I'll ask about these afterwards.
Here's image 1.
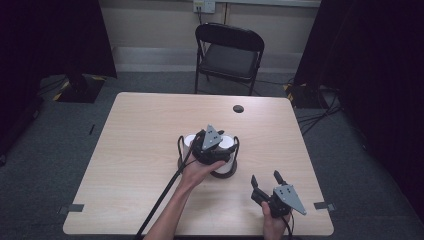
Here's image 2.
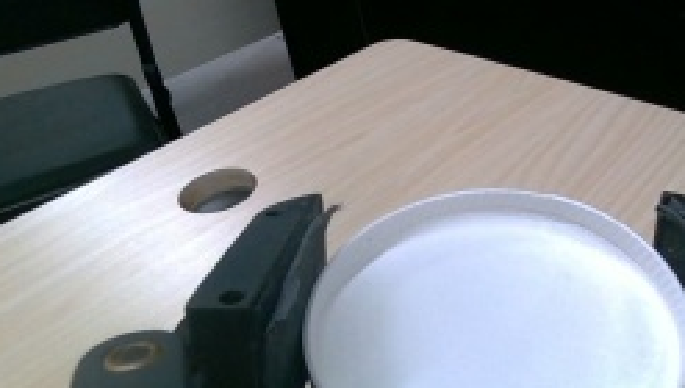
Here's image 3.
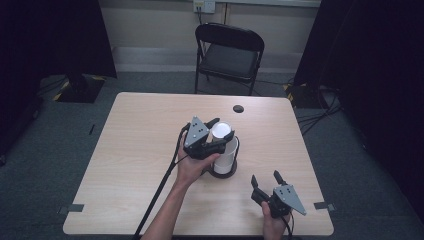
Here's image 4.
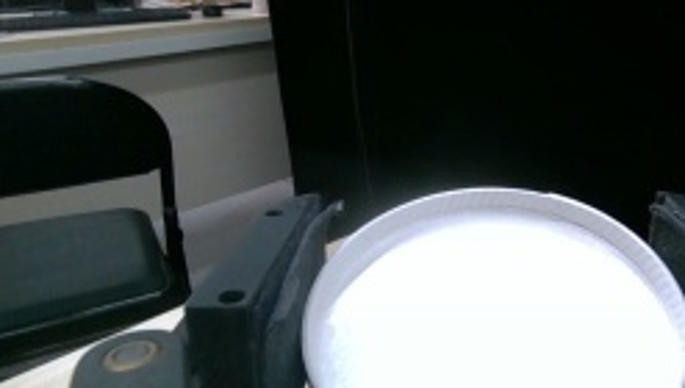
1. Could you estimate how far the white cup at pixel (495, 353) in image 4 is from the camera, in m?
~0.078 m
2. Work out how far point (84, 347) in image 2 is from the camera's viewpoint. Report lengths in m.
~0.310 m
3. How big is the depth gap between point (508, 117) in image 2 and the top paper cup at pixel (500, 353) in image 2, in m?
~0.341 m
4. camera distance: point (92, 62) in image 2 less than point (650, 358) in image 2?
No
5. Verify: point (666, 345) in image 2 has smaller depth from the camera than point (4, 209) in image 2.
Yes
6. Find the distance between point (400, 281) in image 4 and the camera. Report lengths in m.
~0.091 m
